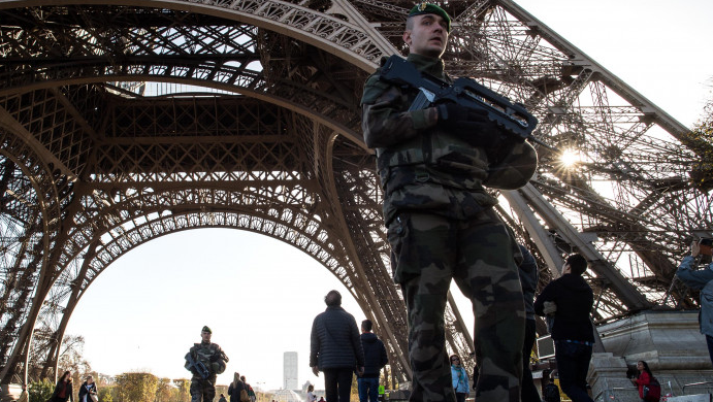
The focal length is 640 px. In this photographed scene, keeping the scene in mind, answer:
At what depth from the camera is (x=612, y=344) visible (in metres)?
11.2

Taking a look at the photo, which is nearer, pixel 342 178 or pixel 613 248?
pixel 613 248

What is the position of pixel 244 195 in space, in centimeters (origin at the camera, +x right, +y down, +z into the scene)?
(-546, -28, 3125)

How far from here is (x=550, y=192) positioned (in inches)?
479

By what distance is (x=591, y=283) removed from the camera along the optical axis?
36.7ft

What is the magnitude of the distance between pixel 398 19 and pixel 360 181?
1202cm

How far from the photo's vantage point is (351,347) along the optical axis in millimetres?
6535

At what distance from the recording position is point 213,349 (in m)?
9.17

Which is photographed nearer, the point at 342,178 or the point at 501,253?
the point at 501,253

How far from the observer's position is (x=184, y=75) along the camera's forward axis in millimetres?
18219

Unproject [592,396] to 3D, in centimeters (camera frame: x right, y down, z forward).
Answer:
(405, 335, 1095)

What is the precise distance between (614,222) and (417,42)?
10264 millimetres

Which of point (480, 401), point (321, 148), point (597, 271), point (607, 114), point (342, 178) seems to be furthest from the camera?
point (342, 178)

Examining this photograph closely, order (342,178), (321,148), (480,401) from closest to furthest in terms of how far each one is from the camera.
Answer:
(480,401) < (321,148) < (342,178)

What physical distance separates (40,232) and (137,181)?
4.81 metres

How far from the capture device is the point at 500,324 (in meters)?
2.45

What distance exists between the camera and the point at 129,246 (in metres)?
32.5

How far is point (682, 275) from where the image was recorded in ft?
15.8

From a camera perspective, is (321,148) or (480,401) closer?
(480,401)

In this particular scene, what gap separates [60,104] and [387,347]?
2030 cm

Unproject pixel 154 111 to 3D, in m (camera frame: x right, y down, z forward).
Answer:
(-8.71, -3.84, 27.71)

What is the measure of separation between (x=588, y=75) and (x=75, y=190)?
2217 cm

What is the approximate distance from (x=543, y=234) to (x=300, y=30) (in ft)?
21.0
